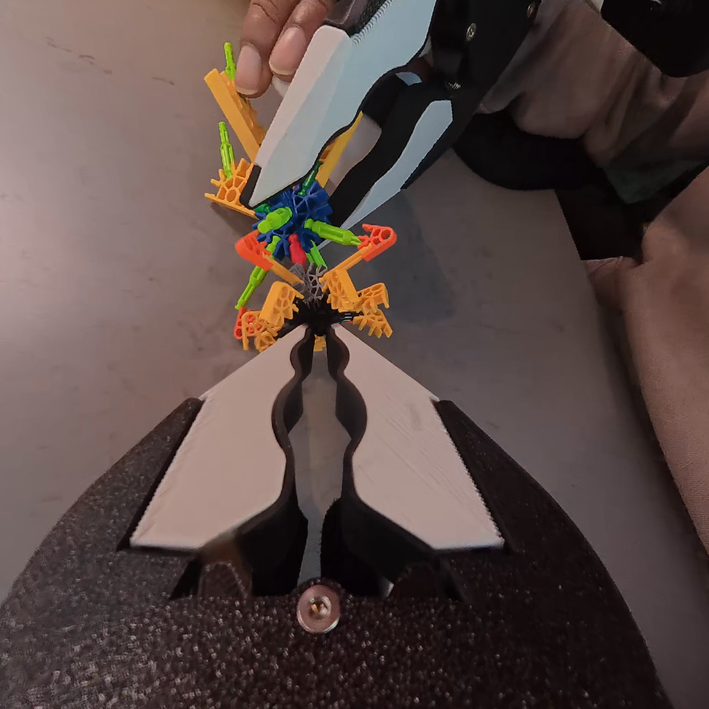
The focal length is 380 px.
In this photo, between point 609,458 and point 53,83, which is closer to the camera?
point 53,83

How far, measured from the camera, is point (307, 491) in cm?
15.4

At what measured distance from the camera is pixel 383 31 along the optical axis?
0.138 meters

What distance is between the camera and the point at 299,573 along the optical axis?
13.9 centimetres

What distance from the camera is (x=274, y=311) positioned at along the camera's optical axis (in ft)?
0.455

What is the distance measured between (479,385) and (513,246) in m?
0.128

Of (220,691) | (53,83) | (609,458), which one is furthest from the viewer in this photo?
(609,458)

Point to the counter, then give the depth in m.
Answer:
(20,210), 0.153 m

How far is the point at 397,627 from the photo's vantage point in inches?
1.95

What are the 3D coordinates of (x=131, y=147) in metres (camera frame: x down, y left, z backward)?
(-0.106, 0.116, -0.190)

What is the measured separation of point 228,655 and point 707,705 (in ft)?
0.881

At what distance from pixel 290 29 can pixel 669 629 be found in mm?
322

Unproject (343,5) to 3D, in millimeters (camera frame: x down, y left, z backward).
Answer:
(-118, 5, -134)

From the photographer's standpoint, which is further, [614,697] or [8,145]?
[8,145]

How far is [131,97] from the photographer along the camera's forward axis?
0.204 m

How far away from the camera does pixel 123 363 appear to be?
14.5 centimetres

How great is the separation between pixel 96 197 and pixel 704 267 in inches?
13.43

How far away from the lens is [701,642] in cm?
20.5
